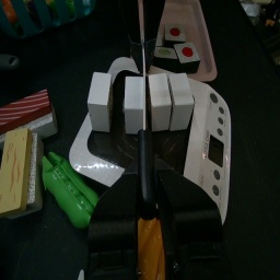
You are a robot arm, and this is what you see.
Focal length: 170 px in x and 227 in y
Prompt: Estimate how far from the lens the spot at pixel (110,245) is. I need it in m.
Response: 0.070 meters.

